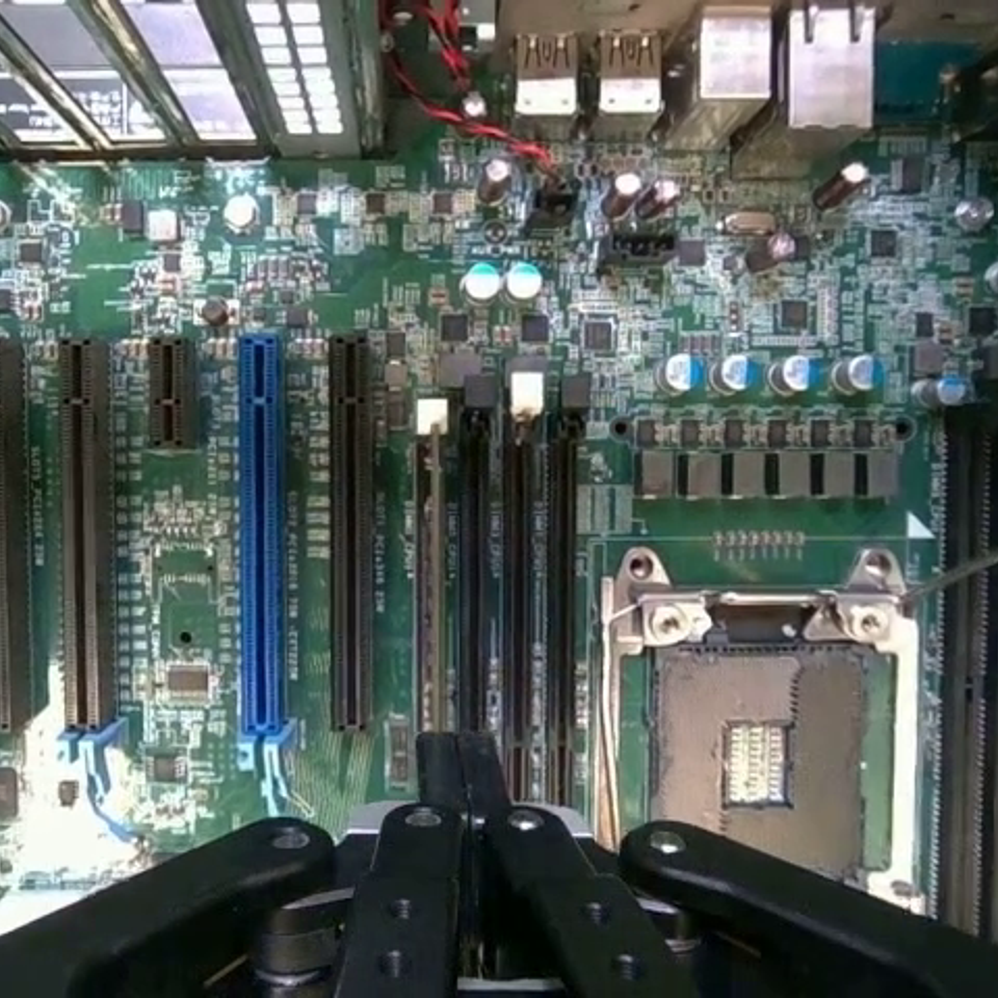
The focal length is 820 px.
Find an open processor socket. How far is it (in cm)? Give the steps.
Pixel: (759, 728)
Edges: (602, 727), (918, 729)
Size in pixels = √((918 − 602)² + (729 − 727)²) = 316 px
Real size ≈ 7.6 cm
Depth = focal length × real size ÷ size in pixels = 820 × 7.6 ÷ 316 = 19.7 cm
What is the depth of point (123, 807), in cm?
19.6
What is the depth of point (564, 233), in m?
0.189
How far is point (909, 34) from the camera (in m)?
0.169
